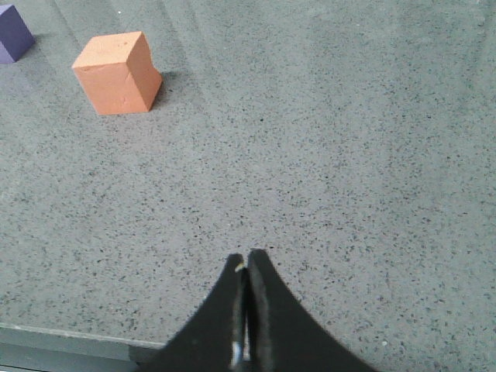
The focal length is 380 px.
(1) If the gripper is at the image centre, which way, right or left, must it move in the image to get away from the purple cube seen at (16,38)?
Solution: right
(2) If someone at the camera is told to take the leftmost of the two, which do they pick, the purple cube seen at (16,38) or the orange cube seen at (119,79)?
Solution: the purple cube
